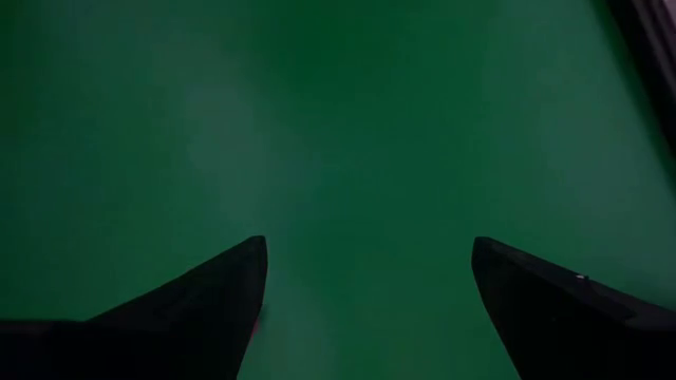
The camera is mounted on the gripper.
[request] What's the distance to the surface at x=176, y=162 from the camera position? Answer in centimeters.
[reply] Around 25.8 centimeters.
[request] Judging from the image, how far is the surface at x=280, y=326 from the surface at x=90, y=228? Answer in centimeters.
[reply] Around 15.8 centimeters.
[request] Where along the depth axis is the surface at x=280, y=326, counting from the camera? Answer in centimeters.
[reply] Around 25.7 centimeters.
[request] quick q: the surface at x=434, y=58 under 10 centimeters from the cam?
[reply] No.
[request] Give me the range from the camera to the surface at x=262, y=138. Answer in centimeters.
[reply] Around 26.2 centimeters.
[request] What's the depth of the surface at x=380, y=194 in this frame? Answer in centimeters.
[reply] Around 26.5 centimeters.
